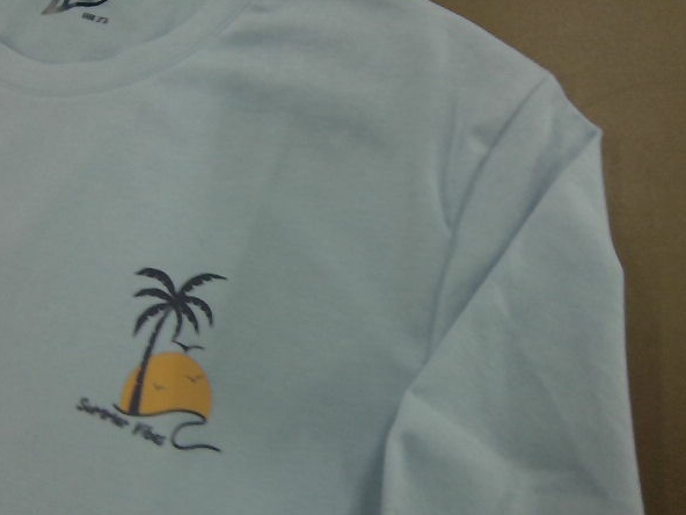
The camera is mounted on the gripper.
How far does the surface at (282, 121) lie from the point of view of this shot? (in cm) Its depth is about 23.8 centimetres.
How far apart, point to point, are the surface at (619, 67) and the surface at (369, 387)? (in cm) Looks like 16.9 centimetres.
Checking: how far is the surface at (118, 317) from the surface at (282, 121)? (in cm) About 10.9 centimetres.
